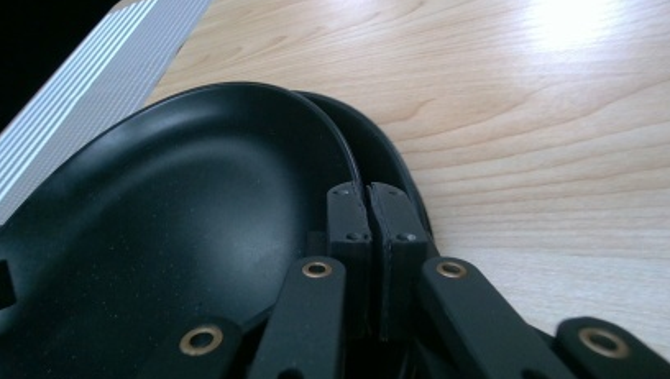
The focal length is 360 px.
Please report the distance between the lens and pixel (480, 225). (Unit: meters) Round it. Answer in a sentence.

Along the camera's viewing axis, pixel (480, 225) is 0.15 m out.

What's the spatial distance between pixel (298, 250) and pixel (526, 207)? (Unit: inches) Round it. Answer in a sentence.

From pixel (298, 250) to pixel (526, 207) it is 4 in.

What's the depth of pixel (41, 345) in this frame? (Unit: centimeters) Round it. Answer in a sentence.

Looking through the camera, pixel (41, 345) is about 17 cm away.

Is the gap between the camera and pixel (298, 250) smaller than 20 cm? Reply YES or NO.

YES

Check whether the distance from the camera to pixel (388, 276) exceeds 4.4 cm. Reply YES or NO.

YES

